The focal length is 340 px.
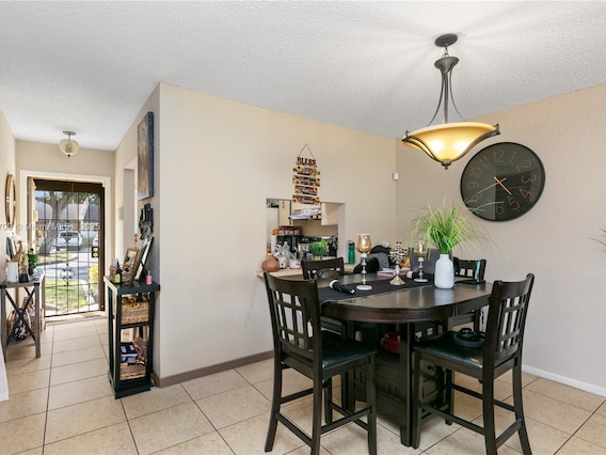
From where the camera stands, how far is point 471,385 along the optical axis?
2.92 meters

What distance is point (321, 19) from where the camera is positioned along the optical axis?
2.01m

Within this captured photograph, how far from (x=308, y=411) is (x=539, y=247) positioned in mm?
2632

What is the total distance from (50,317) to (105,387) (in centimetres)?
316

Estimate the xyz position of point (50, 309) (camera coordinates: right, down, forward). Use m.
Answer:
(-3.94, 1.28, 5.28)

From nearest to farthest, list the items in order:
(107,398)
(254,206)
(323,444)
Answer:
(323,444)
(107,398)
(254,206)

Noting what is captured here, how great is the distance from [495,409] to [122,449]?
260 cm

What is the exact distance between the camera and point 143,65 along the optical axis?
2580mm

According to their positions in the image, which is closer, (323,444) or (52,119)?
(323,444)

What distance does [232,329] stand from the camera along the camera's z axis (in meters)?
3.27

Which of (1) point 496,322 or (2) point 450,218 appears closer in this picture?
(1) point 496,322

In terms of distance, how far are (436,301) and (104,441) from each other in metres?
2.23

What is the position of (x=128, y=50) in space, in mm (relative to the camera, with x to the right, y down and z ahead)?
(-1223, -1238, 2364)

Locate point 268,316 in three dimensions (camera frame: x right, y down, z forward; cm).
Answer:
(-36, 93, 352)

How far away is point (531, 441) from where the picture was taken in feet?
7.01

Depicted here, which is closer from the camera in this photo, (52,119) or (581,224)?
(581,224)

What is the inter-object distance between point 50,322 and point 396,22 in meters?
5.77

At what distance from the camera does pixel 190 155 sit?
3.05 metres

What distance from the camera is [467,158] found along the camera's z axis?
3.77 m

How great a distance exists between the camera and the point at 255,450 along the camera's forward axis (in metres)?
2.05

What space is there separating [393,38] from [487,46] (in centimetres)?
67

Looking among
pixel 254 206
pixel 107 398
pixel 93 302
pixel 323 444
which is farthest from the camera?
pixel 93 302

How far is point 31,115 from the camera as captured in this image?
371cm
